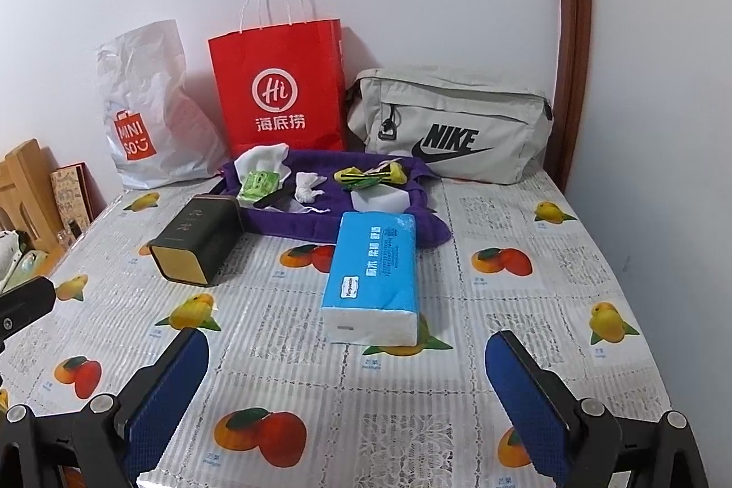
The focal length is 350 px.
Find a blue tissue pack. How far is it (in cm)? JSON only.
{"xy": [374, 282], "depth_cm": 32.3}
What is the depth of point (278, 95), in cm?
58.6
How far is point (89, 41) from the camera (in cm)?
59.3
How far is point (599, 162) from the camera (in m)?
0.569
